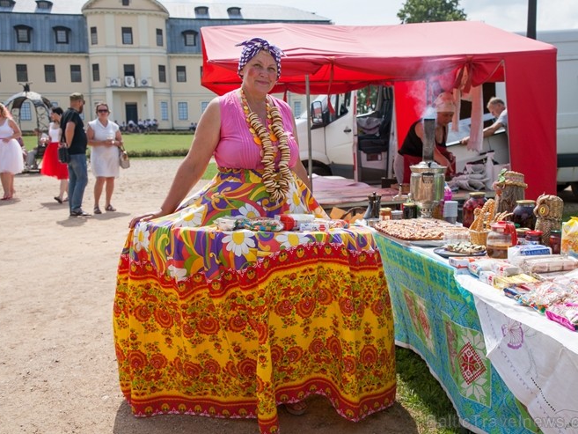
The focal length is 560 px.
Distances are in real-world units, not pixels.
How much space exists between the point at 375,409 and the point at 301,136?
9162 millimetres

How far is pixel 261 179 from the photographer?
9.97 feet

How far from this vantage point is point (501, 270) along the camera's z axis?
249 cm

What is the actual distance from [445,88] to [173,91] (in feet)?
190

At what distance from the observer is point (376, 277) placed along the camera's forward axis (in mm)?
2815

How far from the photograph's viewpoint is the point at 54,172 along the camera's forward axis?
11.4 meters

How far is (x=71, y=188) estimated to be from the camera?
9.57m

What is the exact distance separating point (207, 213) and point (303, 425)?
1.22 m

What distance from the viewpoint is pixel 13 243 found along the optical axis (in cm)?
759

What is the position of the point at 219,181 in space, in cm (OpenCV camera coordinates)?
(-38, -19, 309)

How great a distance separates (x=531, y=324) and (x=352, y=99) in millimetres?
8924

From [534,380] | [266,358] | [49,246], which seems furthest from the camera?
[49,246]

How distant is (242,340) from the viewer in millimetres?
2760

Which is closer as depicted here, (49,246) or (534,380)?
(534,380)

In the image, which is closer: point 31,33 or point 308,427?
point 308,427

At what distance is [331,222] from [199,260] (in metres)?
0.73

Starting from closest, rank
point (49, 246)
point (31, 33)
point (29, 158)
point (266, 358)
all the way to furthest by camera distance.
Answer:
point (266, 358)
point (49, 246)
point (29, 158)
point (31, 33)

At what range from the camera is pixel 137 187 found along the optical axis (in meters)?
14.3

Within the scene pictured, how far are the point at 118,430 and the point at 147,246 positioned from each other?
3.22 ft

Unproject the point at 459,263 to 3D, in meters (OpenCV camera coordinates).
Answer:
(0.84, 0.23, 2.73)

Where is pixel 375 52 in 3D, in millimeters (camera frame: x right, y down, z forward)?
(1019, -1945, 6617)

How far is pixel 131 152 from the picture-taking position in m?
26.9

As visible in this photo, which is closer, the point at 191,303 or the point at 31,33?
the point at 191,303
